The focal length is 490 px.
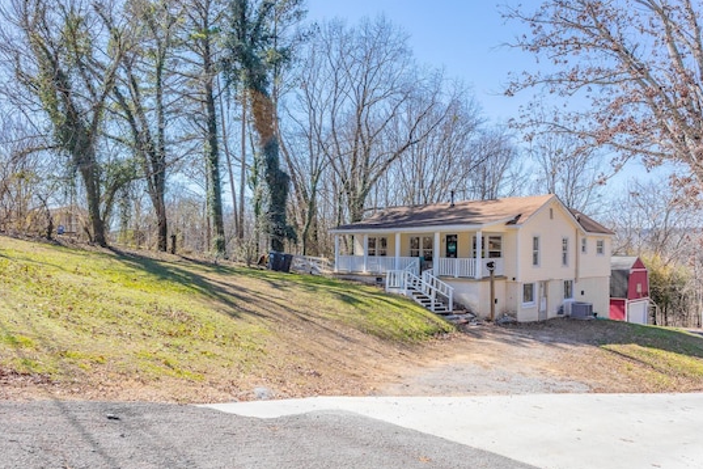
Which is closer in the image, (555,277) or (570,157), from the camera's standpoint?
(570,157)

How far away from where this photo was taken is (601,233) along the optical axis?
25.1 m

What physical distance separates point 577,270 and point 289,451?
22.5 metres

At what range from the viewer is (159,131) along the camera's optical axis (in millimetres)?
22014

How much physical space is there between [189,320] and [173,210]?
31460mm

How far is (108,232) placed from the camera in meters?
22.8

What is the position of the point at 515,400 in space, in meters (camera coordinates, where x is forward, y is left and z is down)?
(8.67, -2.92, 2.96)

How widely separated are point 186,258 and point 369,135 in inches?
670

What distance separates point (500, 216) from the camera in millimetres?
20196

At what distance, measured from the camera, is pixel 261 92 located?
26.0m

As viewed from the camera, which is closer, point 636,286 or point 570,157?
point 570,157

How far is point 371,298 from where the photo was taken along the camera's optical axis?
17.7 meters

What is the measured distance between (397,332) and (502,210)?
928 cm

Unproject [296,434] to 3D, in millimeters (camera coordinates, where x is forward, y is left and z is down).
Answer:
(4886, 560, 2031)

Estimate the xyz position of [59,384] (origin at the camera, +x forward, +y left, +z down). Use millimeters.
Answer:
(5709, 3502, 1799)

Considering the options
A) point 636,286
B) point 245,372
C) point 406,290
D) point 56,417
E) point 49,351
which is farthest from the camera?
point 636,286

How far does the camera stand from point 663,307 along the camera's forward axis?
37185mm

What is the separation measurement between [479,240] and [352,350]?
873 cm

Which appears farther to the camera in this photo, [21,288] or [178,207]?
[178,207]

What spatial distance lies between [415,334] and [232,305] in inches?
226

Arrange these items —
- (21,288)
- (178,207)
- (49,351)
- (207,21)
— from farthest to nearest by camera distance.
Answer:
(178,207)
(207,21)
(21,288)
(49,351)

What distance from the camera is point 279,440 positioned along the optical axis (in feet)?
15.0

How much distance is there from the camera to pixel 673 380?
1340 centimetres
